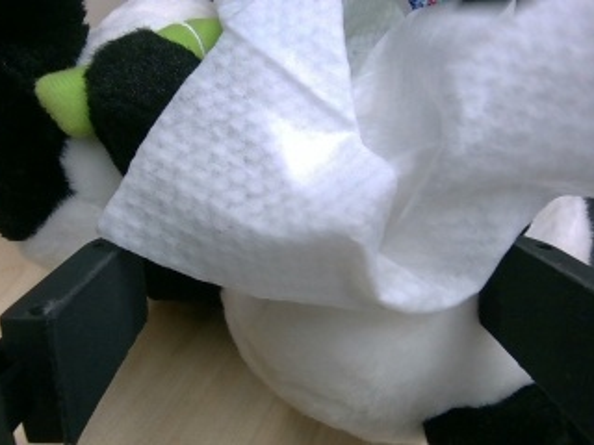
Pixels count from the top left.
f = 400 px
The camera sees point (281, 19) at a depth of 0.09 meters.
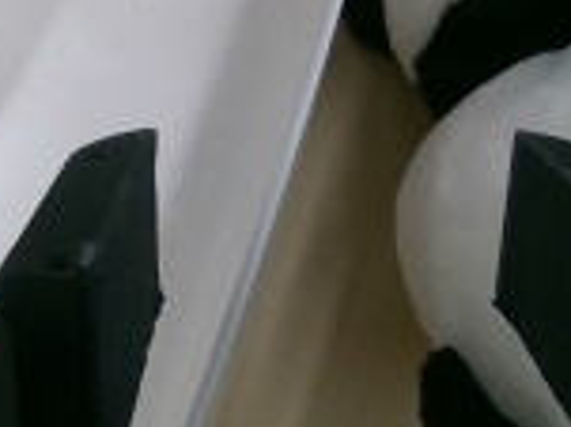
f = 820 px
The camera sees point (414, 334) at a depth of 0.28 meters.
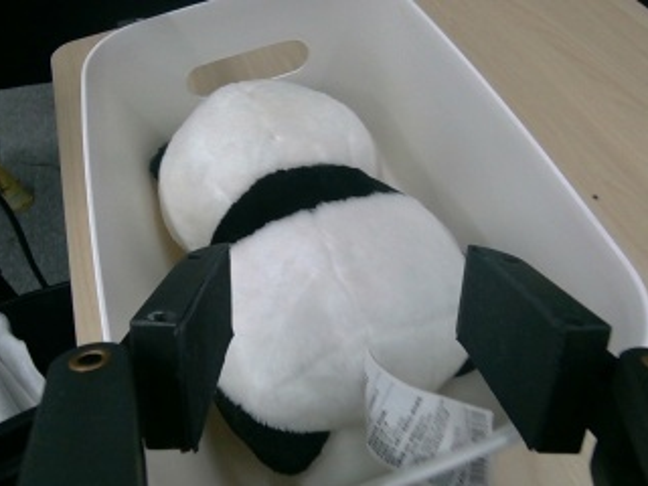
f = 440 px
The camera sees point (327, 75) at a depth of 0.33 meters.
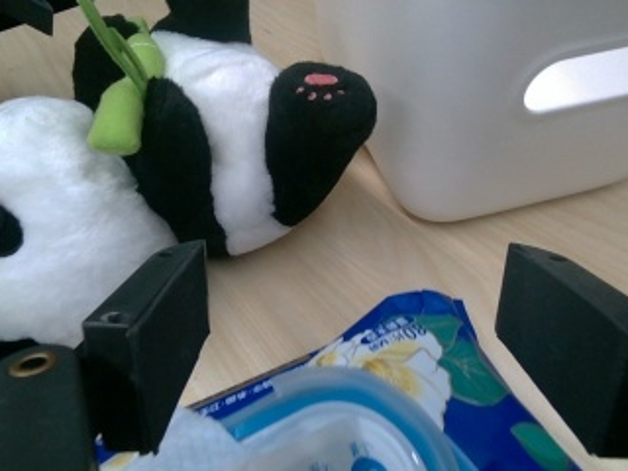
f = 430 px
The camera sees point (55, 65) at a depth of 0.43 meters.
